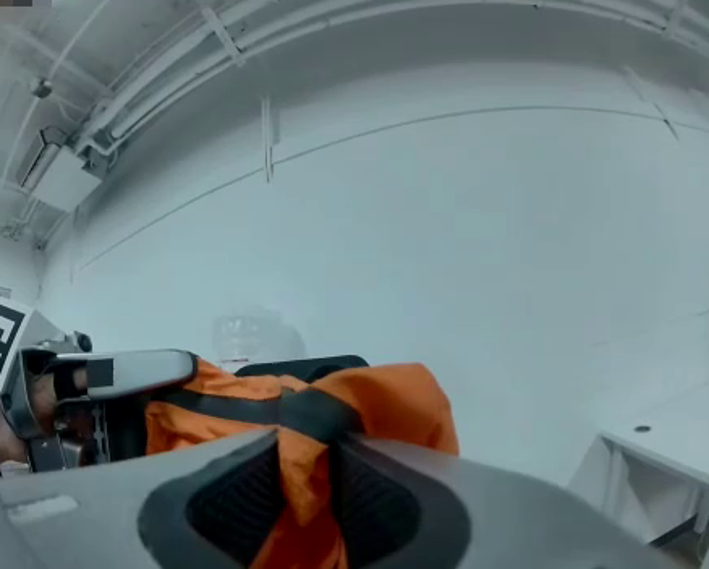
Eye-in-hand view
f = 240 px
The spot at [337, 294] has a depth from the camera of 39.3 inches.
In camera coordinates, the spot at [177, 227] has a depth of 51.8 inches.
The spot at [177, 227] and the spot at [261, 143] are 30.1 inches apart.
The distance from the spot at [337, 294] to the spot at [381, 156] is 27.3 inches.
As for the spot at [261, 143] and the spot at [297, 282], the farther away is the spot at [261, 143].
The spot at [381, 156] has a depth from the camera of 44.6 inches.
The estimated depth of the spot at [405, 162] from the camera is 43.2 inches.
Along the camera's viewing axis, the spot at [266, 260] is 43.5 inches out.
